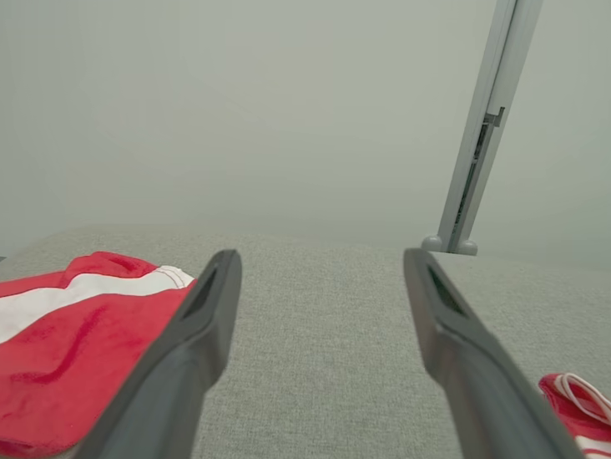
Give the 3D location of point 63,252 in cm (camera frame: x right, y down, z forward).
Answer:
(-23.3, 2.3, 40.2)

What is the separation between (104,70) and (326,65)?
37.1cm

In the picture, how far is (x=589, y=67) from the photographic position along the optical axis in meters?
0.645

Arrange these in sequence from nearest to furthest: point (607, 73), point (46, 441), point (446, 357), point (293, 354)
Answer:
1. point (446, 357)
2. point (46, 441)
3. point (293, 354)
4. point (607, 73)

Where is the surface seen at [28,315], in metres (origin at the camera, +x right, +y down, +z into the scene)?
(-0.183, 0.057, 0.274)

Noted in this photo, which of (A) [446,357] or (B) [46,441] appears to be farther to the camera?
(B) [46,441]

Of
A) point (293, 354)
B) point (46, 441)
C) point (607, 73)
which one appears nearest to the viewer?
point (46, 441)

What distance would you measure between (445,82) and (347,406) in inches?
23.39

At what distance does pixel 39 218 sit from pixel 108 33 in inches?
15.09

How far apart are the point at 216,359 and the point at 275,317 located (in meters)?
0.239

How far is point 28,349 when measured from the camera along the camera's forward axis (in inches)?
10.01

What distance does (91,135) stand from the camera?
0.739m

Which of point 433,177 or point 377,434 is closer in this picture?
point 377,434

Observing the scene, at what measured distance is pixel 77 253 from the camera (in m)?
0.400

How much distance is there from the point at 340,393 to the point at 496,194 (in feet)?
2.025

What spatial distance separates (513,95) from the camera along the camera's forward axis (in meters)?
0.674

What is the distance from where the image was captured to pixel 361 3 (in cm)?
63.4

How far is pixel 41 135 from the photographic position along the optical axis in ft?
2.436

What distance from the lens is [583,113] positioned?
2.209 ft

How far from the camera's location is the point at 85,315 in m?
0.275

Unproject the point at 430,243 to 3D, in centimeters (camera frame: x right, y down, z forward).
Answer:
(24.1, 2.8, 77.7)

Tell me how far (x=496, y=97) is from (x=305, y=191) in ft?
1.219

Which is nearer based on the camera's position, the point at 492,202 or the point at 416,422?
the point at 416,422
